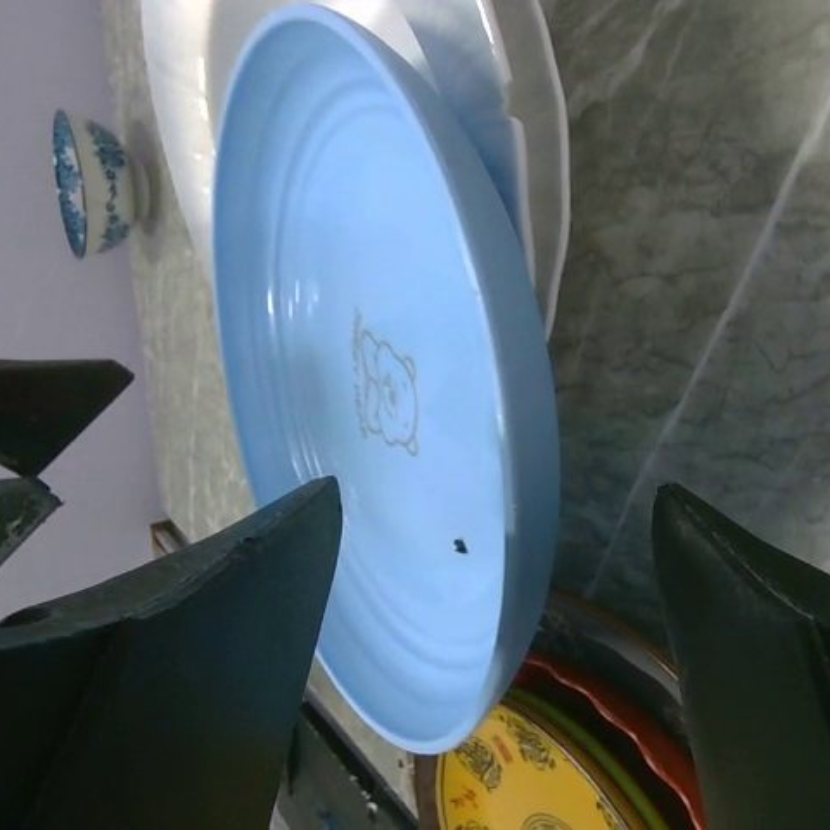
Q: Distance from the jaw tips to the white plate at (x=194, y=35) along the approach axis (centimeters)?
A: In the pointing direction, the distance still to close between the jaws and the white plate at (x=194, y=35) is 17 centimeters.
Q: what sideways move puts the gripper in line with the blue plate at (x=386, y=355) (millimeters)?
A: Measured sideways from the fingers, the position of the blue plate at (x=386, y=355) is 34 millimeters to the left.
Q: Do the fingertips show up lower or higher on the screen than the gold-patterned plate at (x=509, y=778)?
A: In the photo, the fingertips appear higher than the gold-patterned plate at (x=509, y=778).
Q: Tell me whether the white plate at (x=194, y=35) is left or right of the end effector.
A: In the photo, the white plate at (x=194, y=35) is found to the left of the gripper.
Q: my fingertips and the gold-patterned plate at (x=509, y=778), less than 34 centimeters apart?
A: Yes.
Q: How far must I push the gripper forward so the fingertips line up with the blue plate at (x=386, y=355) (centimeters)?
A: For the fingertips to be even with the blue plate at (x=386, y=355), the arm must advance 6 centimeters.
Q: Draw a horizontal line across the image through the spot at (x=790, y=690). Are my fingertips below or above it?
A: The fingertips appear above the spot at (x=790, y=690) in the image.
